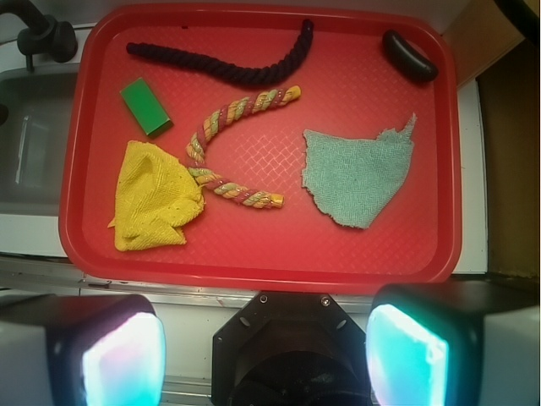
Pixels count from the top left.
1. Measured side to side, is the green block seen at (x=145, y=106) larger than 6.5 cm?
No.
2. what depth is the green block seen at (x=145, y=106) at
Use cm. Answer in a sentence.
The green block seen at (x=145, y=106) lies at roughly 29.1 cm from the camera.
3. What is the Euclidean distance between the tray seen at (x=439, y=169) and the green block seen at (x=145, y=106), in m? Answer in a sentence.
Measured in 3D, the distance from the tray seen at (x=439, y=169) to the green block seen at (x=145, y=106) is 0.318 m.
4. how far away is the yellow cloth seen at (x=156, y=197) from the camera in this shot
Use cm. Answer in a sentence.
From the lens, the yellow cloth seen at (x=156, y=197) is about 27.5 cm away.
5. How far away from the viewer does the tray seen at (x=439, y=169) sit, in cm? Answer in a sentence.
The tray seen at (x=439, y=169) is at a depth of 28.4 cm.
